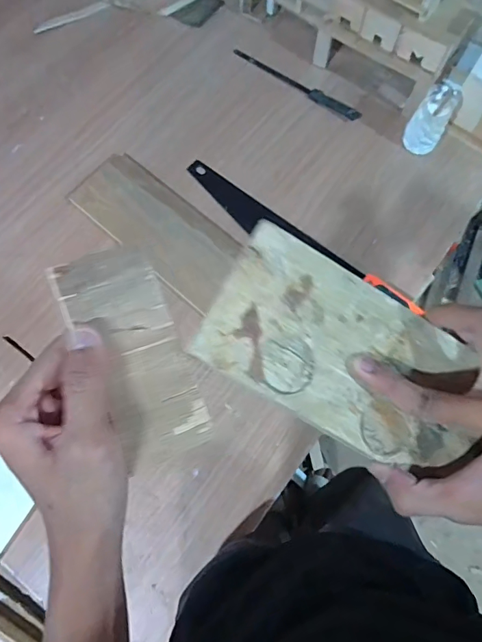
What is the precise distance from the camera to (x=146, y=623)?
61.8cm

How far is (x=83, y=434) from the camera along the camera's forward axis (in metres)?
0.22

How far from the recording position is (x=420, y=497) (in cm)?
25.7

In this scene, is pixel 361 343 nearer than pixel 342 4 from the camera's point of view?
Yes

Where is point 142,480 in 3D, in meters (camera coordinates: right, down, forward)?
(-0.150, 0.242, 0.679)

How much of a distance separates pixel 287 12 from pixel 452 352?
946 millimetres

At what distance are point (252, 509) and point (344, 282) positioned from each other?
0.49m

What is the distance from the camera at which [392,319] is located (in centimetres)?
28.3

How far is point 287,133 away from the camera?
0.86 meters

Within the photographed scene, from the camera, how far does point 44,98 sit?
2.926 feet

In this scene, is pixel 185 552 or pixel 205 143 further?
pixel 205 143

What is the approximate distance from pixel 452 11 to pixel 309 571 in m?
0.88

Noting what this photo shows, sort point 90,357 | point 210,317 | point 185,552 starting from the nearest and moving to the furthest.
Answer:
point 90,357, point 210,317, point 185,552

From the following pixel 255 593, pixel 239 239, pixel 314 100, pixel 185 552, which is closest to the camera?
pixel 255 593

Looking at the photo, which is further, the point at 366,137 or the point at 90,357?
the point at 366,137

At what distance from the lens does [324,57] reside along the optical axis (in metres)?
0.89

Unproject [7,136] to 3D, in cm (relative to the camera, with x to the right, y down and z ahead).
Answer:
(-45.1, -35.7, 86.7)

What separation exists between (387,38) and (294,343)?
77.4 cm

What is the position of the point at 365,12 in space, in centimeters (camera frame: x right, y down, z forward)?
(21.8, -53.9, 78.4)

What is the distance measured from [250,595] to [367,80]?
93.4 centimetres

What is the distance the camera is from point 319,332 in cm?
27.2

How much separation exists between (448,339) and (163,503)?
52.8 centimetres

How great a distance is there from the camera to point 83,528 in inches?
9.37
